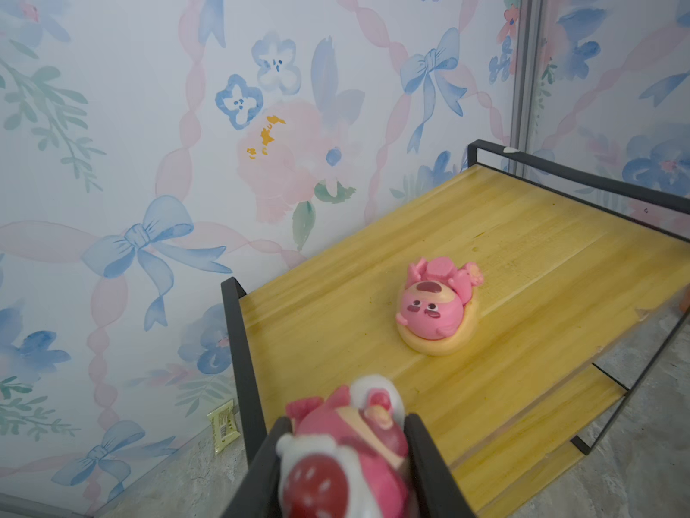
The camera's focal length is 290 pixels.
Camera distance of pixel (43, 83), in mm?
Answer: 312 mm
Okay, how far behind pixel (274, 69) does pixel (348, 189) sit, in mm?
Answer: 138 mm
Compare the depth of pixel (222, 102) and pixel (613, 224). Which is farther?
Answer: pixel (222, 102)
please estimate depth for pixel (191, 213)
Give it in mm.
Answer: 433 mm
